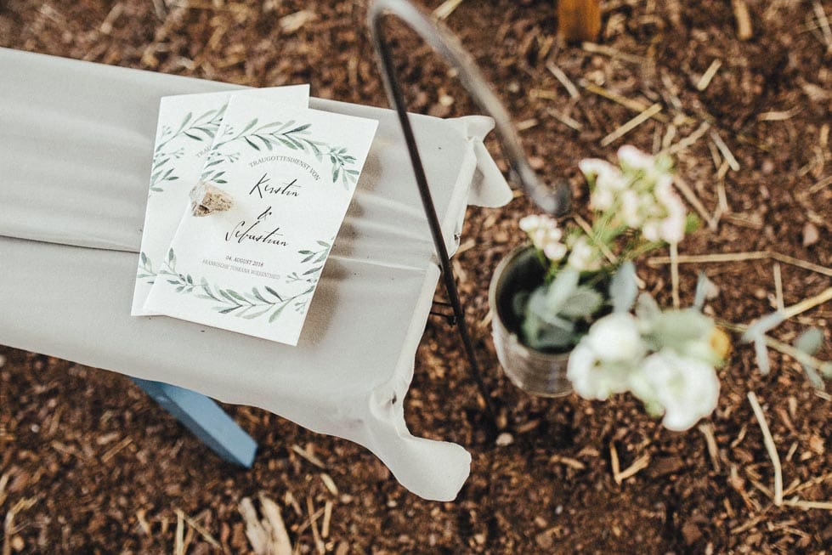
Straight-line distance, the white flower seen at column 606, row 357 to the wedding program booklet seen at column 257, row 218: 32.3 cm.
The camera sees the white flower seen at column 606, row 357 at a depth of 72.0 cm.
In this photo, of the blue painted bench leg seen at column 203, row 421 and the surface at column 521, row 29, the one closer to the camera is the blue painted bench leg seen at column 203, row 421.
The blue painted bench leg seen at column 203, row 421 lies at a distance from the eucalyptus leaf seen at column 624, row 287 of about 48.4 cm.
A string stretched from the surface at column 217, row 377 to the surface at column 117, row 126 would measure 27.1 cm.
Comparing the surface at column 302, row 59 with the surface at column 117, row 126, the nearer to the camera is the surface at column 117, row 126.
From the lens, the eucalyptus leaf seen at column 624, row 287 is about 81.7 cm away.
